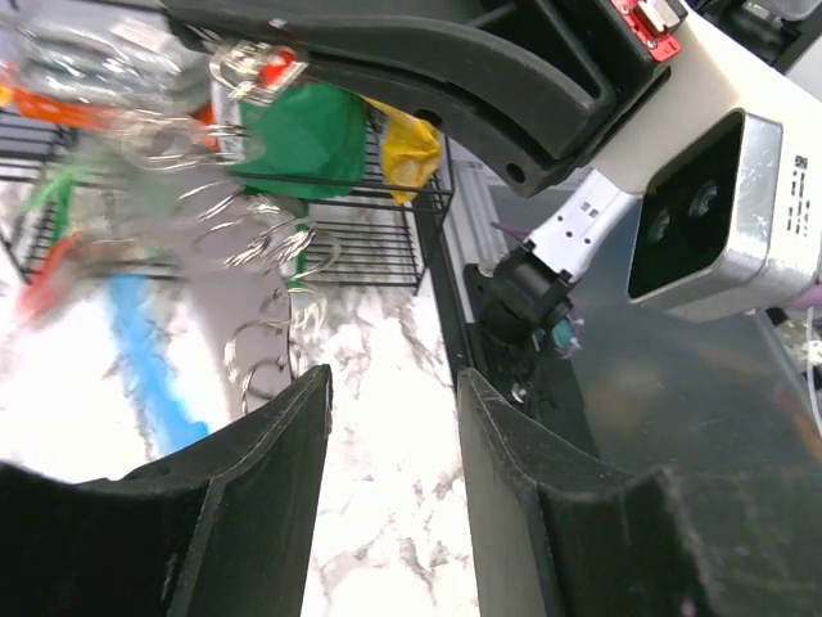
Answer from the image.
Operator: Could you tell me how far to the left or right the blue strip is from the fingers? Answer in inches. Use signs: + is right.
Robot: -8.8
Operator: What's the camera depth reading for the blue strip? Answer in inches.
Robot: 18.9
